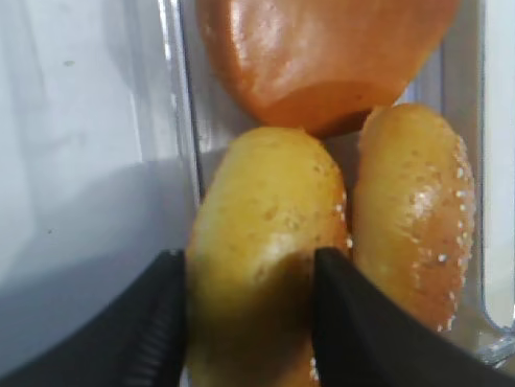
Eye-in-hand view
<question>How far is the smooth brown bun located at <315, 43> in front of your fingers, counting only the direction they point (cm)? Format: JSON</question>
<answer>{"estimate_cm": 6.4}</answer>
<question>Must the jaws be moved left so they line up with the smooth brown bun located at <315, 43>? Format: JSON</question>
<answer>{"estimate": false}</answer>
